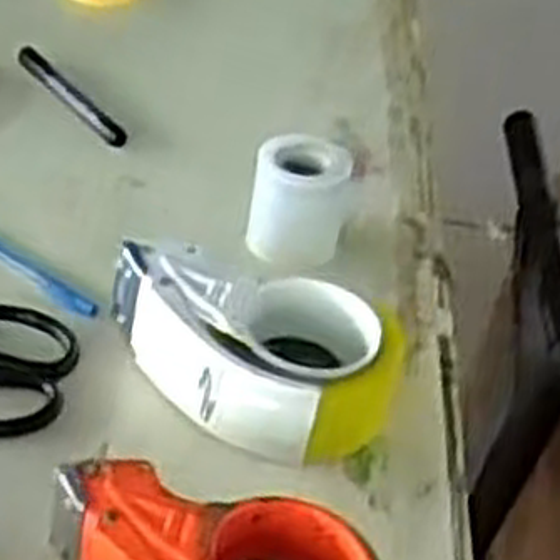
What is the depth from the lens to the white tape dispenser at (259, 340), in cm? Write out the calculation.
Opposite edges: (110, 308), (403, 371)
Real size parallel to the image plane ≈ 16.7 cm
Size in pixels = √((403 - 110)² + (371 - 308)²) = 300 px
Focal length ≈ 1270 px
Distance from the camera = focal length × real size / size in pixels = 1270 × 16.7 / 300 = 70.7 cm
